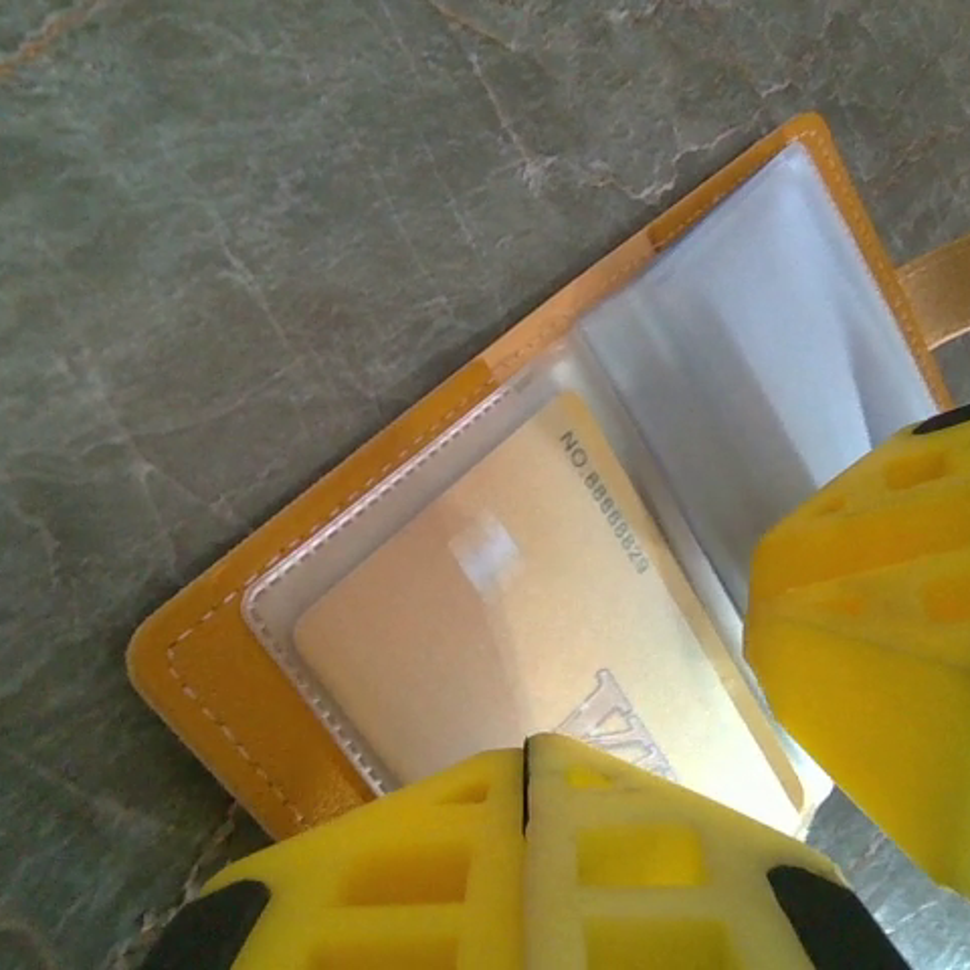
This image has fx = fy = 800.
whats the distance to the gold card at (540, 627) from the gripper fingers
Report lengths in meters. A rough figure will do. Tell me briefly.
0.02 metres in a straight line.
